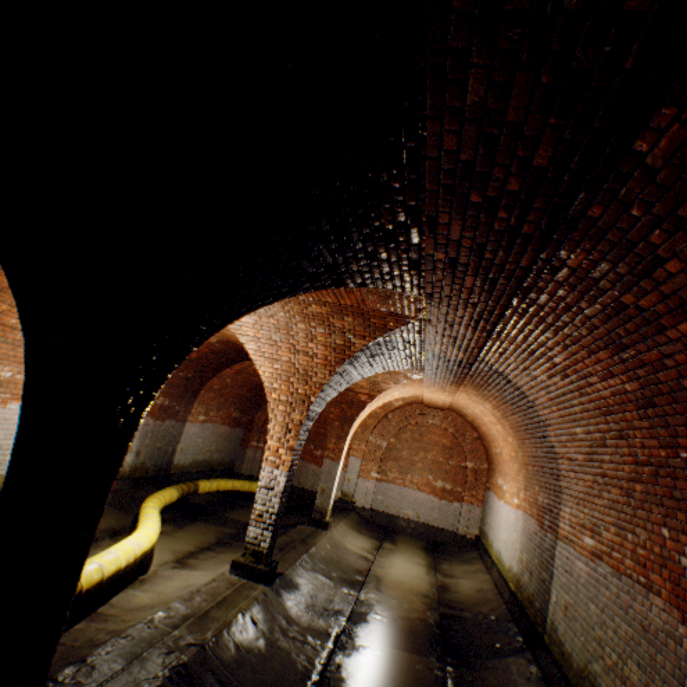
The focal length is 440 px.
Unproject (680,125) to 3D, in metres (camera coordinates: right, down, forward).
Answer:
(1.45, -0.93, 1.96)

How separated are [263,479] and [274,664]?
9.02 ft

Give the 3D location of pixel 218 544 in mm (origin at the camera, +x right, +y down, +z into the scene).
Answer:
(-2767, 4470, 9695)

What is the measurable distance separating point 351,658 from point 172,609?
9.05ft

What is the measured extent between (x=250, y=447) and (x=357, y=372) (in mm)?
11042

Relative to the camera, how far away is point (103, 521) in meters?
9.27

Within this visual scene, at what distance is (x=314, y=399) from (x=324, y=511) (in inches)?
233

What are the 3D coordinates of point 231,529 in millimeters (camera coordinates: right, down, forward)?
(-2966, 4920, 11559)

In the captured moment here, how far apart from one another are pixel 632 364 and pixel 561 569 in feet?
15.0

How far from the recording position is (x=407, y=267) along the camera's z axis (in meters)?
4.22

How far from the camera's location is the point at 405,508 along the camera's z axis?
16.7m

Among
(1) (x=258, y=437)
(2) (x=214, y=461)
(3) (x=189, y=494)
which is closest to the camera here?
(3) (x=189, y=494)

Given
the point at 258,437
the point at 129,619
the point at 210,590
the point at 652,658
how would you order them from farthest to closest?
the point at 258,437, the point at 210,590, the point at 129,619, the point at 652,658

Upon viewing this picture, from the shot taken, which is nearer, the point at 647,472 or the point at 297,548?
the point at 647,472

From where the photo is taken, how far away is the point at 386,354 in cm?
780

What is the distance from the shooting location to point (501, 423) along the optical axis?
11.0 meters

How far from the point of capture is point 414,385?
12.0m

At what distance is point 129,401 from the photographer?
3.17 m

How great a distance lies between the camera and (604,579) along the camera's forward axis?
5.42 meters

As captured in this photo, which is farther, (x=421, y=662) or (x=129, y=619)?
(x=421, y=662)

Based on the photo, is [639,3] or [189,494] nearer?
[639,3]

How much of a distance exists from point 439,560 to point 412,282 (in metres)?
11.4

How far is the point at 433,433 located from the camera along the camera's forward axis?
1710 centimetres
